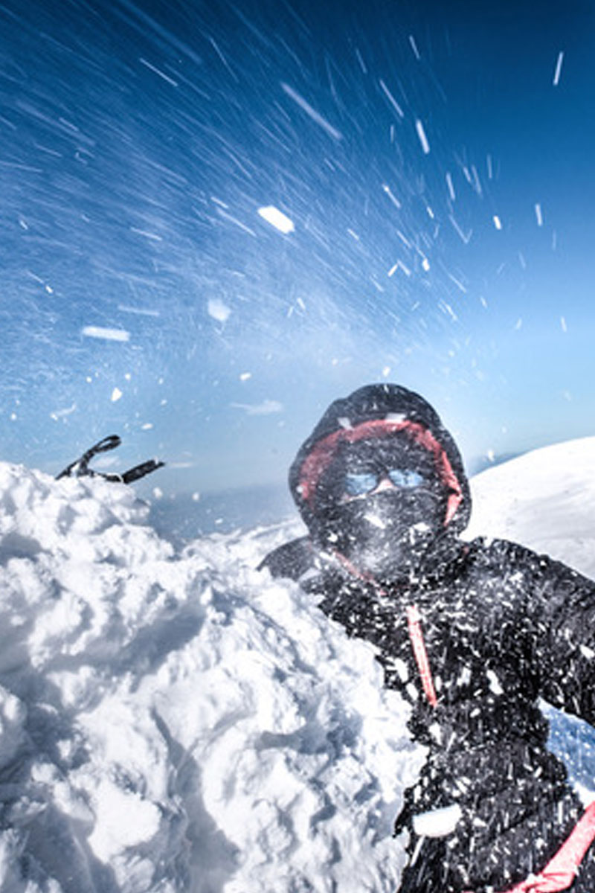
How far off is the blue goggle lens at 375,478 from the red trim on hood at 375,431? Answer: 0.086 m
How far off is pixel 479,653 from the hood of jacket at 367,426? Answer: 0.418 m
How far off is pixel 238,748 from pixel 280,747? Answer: 0.057 m
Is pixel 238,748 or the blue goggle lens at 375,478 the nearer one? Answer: Pixel 238,748
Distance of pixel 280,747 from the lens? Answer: 0.717 m
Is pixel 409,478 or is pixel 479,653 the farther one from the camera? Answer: Pixel 409,478
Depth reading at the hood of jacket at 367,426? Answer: 1.058 m
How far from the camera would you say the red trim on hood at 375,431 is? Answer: 1.062 m
